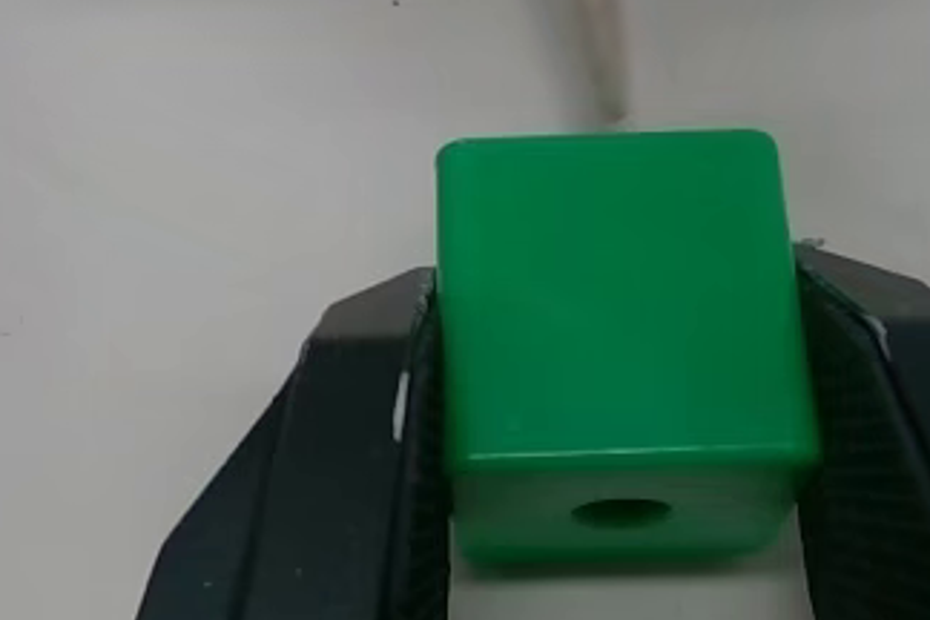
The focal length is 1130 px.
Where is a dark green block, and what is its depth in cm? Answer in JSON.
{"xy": [618, 331], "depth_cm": 8.4}
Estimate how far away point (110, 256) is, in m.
0.122
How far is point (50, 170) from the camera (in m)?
0.128
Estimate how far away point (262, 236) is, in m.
0.123
